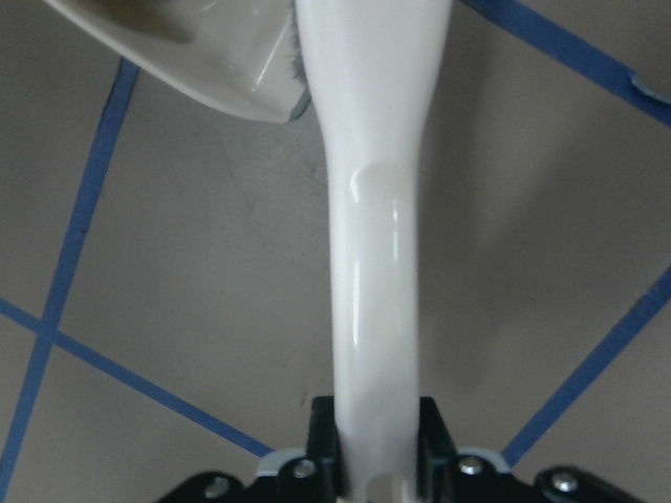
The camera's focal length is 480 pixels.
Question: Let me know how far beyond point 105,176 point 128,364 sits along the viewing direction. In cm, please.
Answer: Around 3.5 centimeters deeper.

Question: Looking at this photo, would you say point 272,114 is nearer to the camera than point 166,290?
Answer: Yes.

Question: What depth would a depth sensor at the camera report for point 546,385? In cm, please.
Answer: It's roughly 22.2 centimeters from the lens.

